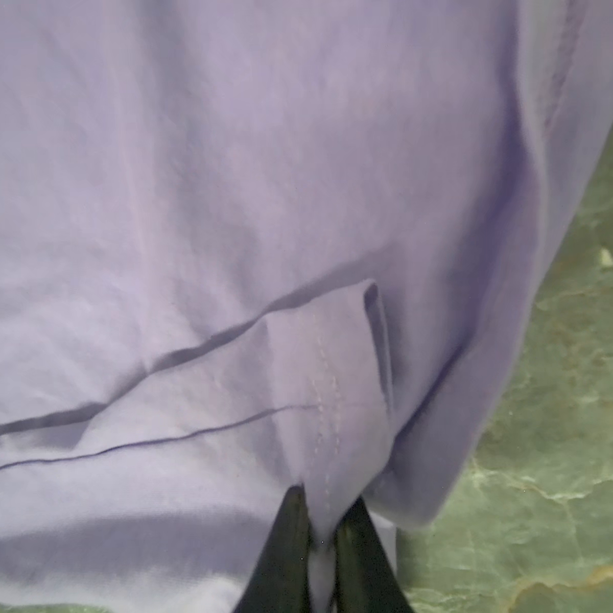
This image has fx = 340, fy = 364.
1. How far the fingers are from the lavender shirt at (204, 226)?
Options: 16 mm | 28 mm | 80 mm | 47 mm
80 mm
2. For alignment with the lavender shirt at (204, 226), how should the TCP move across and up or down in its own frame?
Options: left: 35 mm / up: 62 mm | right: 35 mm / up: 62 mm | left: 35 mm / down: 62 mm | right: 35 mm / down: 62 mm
left: 35 mm / up: 62 mm
